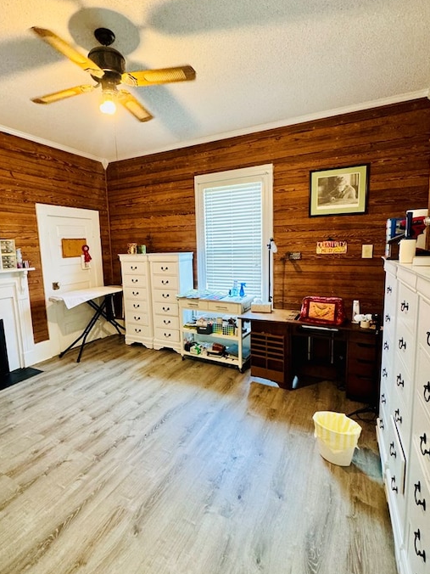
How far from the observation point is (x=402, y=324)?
1.48m

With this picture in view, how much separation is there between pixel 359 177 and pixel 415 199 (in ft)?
1.77

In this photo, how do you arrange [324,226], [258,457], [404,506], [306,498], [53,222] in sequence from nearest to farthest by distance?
[404,506], [306,498], [258,457], [324,226], [53,222]

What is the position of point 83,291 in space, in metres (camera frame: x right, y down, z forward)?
(-1.83, 0.06, 3.87)

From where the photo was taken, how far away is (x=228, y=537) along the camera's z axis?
4.85 ft

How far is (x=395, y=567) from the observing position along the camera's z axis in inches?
53.7

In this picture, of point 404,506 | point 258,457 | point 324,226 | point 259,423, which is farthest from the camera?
point 324,226

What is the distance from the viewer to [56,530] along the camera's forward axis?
148 centimetres

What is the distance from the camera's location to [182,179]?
12.6 ft

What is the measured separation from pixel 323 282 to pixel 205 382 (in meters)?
1.69

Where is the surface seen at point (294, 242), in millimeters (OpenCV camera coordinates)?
(901, -513, 3319)

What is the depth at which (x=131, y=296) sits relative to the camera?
404 centimetres

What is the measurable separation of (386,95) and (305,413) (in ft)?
9.74

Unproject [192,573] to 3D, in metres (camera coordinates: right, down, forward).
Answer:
(-0.11, 1.29, 1.31)

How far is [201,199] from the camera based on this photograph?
3.76 meters

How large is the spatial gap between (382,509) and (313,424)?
2.53 ft

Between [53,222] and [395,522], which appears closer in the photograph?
[395,522]

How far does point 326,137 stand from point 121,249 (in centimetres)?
320

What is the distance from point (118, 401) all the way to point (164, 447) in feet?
2.69

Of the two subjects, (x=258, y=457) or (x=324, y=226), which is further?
(x=324, y=226)

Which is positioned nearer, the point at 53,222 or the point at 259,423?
the point at 259,423

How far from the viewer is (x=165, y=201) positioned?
13.2 feet

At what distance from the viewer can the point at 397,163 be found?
2.81m
